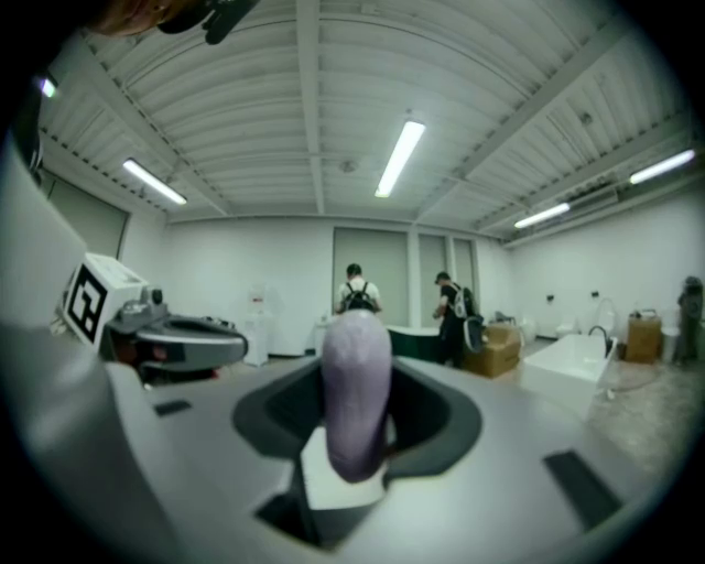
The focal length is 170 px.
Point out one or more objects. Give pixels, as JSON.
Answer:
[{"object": "soap", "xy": [355, 398]}]

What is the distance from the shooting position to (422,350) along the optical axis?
245.7 centimetres

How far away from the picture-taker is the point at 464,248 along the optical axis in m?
3.69

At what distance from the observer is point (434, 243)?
3558 millimetres

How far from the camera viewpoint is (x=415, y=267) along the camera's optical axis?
3.29 metres

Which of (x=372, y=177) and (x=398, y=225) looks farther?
(x=398, y=225)

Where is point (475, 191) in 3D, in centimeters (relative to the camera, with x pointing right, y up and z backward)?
(197.9, 144.5, -226.7)

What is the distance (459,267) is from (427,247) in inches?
38.64

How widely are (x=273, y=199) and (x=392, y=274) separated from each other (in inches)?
107.02

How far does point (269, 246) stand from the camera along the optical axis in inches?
114.50

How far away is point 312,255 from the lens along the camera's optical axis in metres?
3.04

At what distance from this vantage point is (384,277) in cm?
330.6

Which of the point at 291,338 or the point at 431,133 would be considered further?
the point at 291,338

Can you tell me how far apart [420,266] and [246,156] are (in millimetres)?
3561

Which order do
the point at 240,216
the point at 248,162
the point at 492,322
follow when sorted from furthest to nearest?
the point at 492,322 > the point at 240,216 > the point at 248,162

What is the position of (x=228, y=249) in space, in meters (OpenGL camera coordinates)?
(-2.567, 0.532, -2.751)

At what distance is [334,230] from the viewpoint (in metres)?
3.19

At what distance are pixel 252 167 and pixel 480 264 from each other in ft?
16.22
